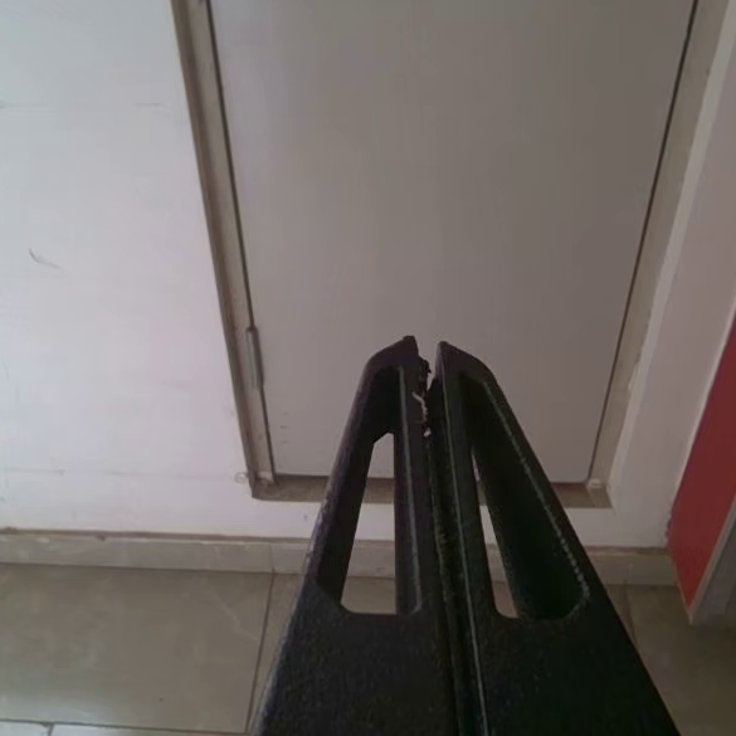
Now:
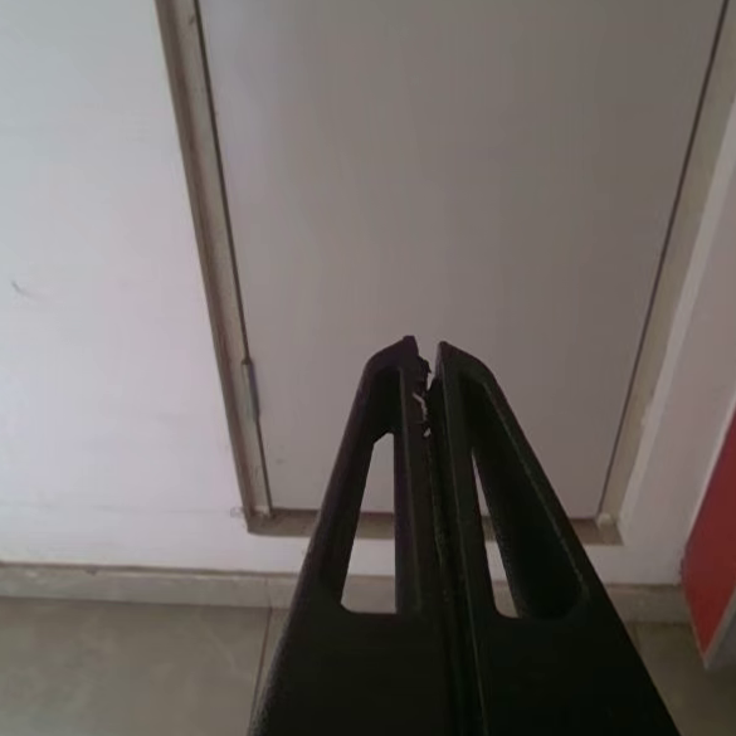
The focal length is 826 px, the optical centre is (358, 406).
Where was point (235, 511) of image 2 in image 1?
[240, 476]
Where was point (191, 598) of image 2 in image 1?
[197, 563]
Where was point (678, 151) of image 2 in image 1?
[658, 122]
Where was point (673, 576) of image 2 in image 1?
[660, 538]
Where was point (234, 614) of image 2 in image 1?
[238, 578]
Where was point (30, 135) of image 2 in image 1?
[49, 108]
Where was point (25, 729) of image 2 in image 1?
[39, 685]
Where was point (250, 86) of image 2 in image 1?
[256, 61]
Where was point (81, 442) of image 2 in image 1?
[92, 408]
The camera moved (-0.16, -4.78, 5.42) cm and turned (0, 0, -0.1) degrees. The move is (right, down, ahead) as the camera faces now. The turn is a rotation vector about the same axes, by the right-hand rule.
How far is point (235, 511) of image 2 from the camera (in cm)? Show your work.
Same point in image 1: (240, 476)
Lens distortion: small
Without the rotation = (240, 476) rotated by (0, 0, 0.1) degrees = (240, 476)
Parallax in y = 476 - 511 = -35 px
Pixels from centre = 476 - 406 = 70 px
Depth = (focal length × move down - pixels from centre × move ahead) / parallax = (826 × (-4.78) - 70 × 5.42) / (-35) = (-3948.28 - 379.4) / (-35) = -4327.68 / (-35) = 123.6 cm
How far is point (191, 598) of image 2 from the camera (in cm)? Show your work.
Same point in image 1: (197, 563)
Lens distortion: small
Without the rotation = (197, 563) rotated by (0, 0, 0.1) degrees = (197, 563)
Parallax in y = 563 - 598 = -35 px
Pixels from centre = 563 - 406 = 157 px
Depth = (focal length × move down - pixels from centre × move ahead) / parallax = (826 × (-4.78) - 157 × 5.42) / (-35) = (-3948.28 - 850.94) / (-35) = -4799.22 / (-35) = 137.1 cm
